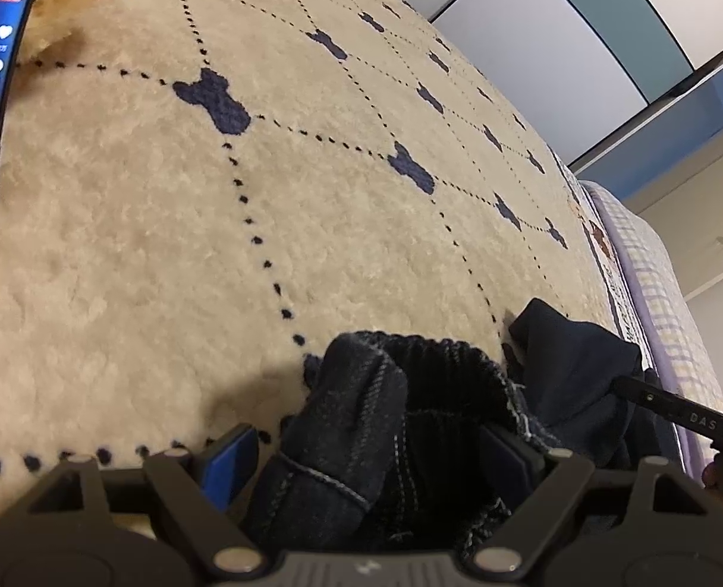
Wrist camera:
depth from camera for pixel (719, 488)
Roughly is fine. around 230 mm
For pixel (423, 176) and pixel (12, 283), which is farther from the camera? pixel (423, 176)
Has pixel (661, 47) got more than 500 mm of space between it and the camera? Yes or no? yes
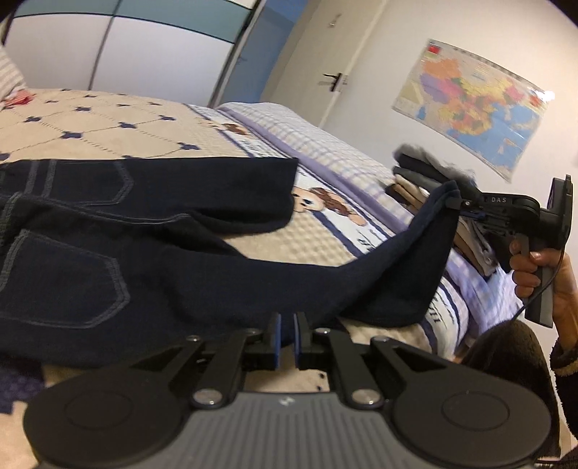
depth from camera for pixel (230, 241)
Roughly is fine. around 340 mm
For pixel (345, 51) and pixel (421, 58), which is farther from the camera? pixel (345, 51)
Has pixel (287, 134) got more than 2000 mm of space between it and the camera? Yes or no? no
